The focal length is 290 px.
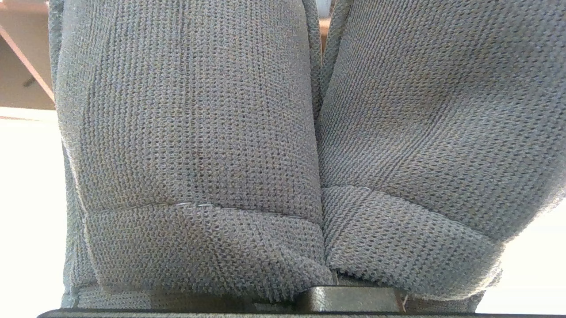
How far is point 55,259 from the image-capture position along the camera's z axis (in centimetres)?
68.2

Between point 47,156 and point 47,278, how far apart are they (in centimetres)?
37.3

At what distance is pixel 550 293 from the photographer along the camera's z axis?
0.685 metres

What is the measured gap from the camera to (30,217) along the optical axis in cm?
73.7

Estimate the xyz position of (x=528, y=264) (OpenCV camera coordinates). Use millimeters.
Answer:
(626, 268, 718)

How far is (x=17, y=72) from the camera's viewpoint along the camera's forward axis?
91.9 cm

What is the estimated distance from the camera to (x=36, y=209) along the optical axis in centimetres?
75.0

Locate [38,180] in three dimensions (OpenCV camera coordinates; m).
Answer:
(-0.696, 0.058, 0.796)

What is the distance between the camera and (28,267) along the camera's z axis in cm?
66.8

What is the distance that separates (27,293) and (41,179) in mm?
311

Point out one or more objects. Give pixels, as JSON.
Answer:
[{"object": "slippers", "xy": [283, 132]}]

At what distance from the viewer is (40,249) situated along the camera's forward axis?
2.273 ft

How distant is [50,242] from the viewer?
2.309 ft
